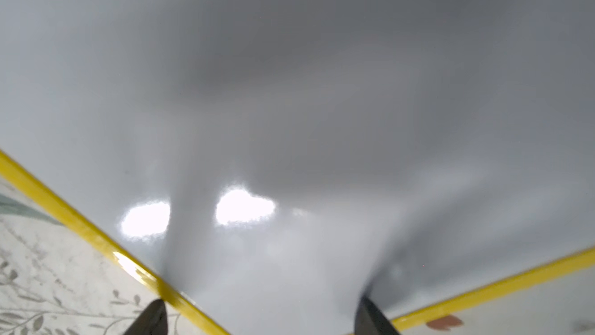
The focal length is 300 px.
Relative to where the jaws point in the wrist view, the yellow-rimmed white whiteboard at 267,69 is 0.073m up.
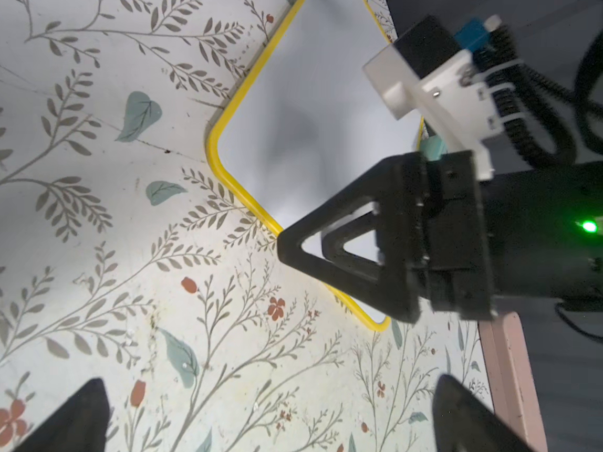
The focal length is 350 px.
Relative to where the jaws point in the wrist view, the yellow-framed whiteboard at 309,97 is 0.023m up.
